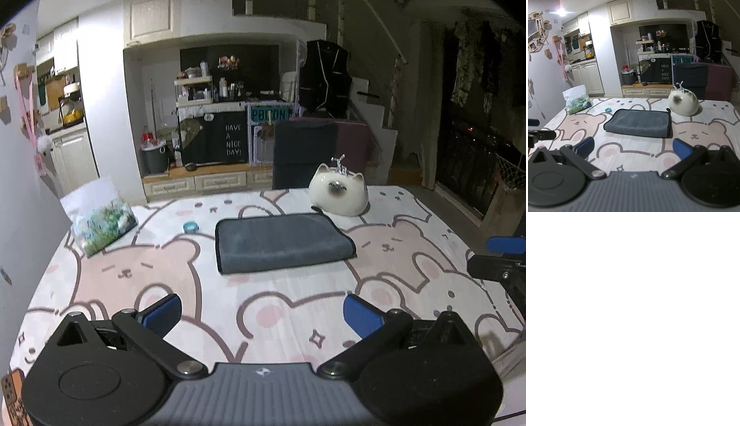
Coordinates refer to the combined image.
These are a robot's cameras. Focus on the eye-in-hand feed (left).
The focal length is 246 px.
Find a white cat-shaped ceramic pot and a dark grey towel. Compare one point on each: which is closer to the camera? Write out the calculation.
White cat-shaped ceramic pot: pixel (338, 196), depth ≈ 63.9 cm
Dark grey towel: pixel (282, 241), depth ≈ 56.2 cm
Depths: 56.2 < 63.9
Answer: dark grey towel
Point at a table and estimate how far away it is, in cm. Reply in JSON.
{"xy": [131, 271], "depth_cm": 48.8}
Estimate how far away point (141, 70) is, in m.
1.778
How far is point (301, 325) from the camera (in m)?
0.401
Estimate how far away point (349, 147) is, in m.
1.971
